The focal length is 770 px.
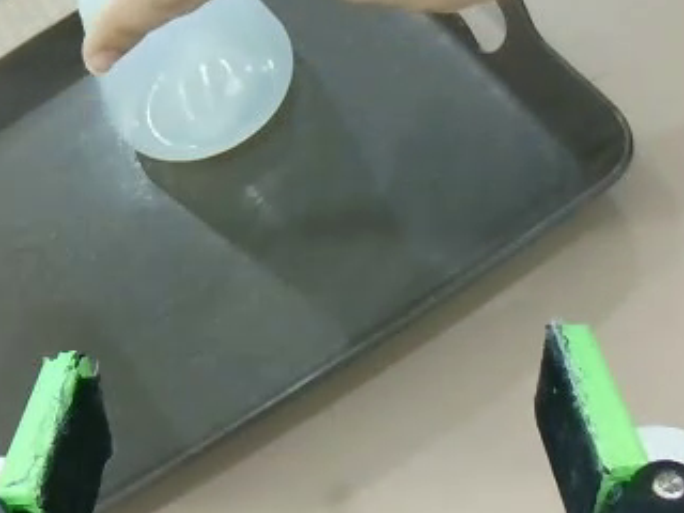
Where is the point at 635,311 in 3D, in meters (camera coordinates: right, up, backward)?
(0.124, -0.025, -0.312)

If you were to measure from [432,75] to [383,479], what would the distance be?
200 millimetres

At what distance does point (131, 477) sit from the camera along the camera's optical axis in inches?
12.75

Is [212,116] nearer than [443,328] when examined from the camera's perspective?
No

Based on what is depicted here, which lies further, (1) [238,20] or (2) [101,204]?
(2) [101,204]

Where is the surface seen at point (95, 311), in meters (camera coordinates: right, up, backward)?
(-0.120, -0.028, -0.366)

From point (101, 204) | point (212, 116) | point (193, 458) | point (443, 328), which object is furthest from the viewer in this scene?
point (101, 204)

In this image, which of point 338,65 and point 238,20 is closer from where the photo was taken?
point 238,20

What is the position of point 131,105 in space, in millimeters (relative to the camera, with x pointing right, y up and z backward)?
(-99, 70, -351)

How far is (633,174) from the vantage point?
340 mm

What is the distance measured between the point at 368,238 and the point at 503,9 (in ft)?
0.428

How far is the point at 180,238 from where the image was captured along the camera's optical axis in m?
0.374

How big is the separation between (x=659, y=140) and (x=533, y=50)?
0.074 metres

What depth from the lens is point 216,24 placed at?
1.099 ft

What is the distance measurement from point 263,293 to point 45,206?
144mm

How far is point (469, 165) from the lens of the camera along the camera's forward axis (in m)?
0.356

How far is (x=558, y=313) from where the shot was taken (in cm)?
32.0

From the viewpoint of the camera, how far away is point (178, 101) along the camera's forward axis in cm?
34.9

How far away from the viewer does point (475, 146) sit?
0.360 m

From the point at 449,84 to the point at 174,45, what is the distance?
0.138 m

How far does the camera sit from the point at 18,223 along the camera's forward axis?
0.402 metres

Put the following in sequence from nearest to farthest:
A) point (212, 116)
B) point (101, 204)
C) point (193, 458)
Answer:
point (193, 458), point (212, 116), point (101, 204)

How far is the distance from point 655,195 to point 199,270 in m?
0.214
